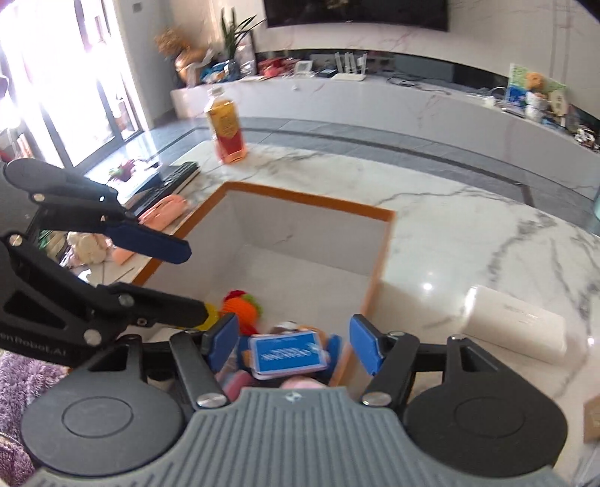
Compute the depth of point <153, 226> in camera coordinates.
45.8 centimeters
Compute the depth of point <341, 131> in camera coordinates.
162.9 centimeters
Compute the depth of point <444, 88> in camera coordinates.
134.1 centimeters
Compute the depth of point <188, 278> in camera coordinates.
31.8 centimeters
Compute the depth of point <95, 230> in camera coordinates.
12.9 centimeters
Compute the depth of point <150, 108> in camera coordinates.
214.4 centimeters
